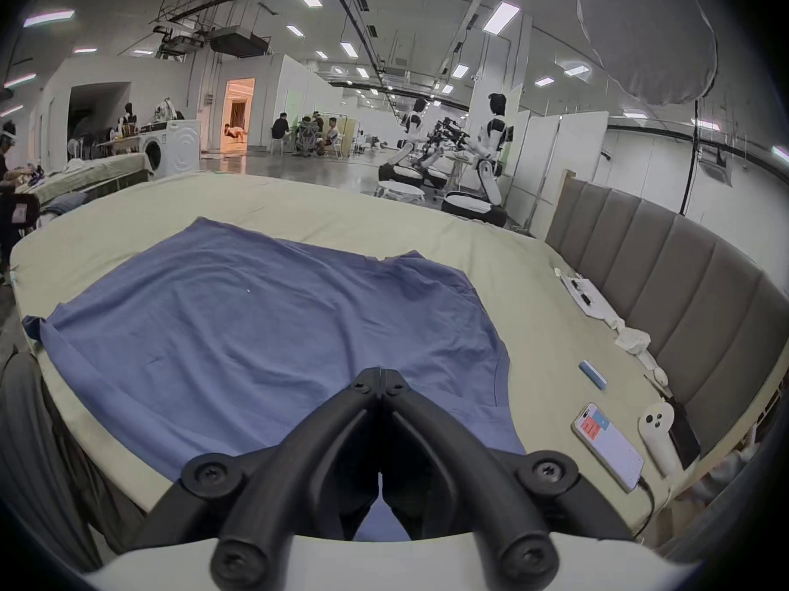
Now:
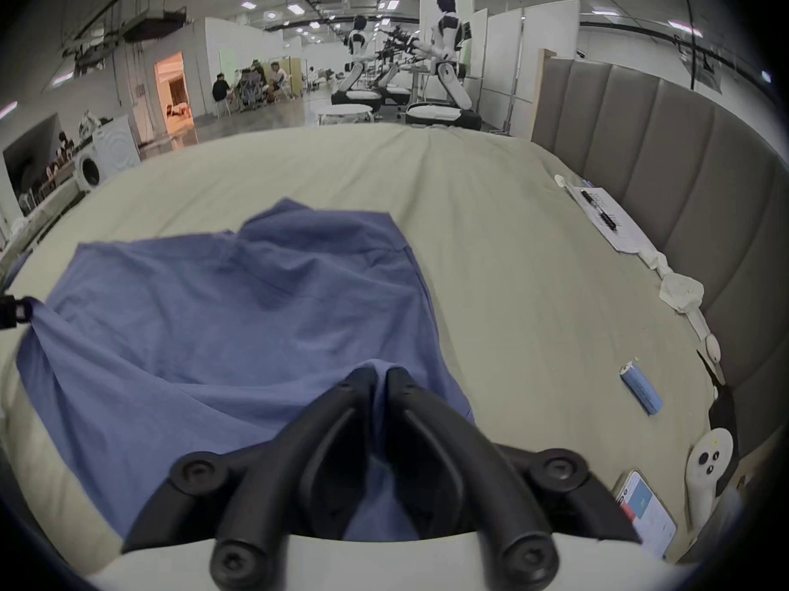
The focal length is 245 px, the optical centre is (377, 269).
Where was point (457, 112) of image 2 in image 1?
[488, 206]
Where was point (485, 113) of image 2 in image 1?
[511, 208]
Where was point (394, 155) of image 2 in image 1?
[453, 239]
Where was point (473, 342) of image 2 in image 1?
[503, 332]
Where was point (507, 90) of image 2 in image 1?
[533, 190]
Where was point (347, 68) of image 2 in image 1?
[399, 144]
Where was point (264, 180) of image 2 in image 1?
[373, 233]
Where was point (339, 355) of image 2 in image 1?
[453, 320]
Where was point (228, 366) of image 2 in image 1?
[401, 317]
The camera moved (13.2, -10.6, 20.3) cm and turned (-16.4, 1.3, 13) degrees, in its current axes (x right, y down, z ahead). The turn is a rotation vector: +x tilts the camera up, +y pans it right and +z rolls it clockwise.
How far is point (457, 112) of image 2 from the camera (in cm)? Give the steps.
Same point in image 1: (488, 206)
Lens distortion: too large to triangulate
Depth ≈ 185.6 cm
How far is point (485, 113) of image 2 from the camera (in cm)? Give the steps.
Same point in image 1: (511, 208)
Lens distortion: too large to triangulate
Depth ≈ 296.9 cm
